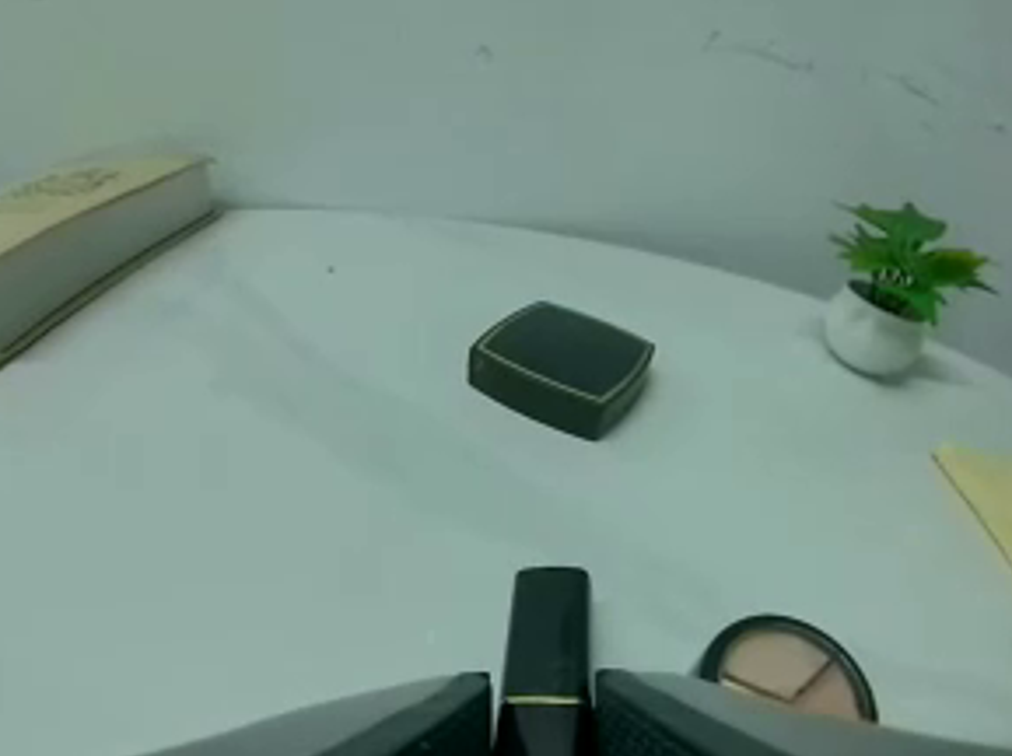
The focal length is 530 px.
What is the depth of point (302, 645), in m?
0.125
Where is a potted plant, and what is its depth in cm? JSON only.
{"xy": [880, 320], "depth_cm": 26.8}
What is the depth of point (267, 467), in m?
0.170
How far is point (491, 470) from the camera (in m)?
0.188
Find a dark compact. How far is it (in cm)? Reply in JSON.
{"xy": [544, 362], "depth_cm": 21.3}
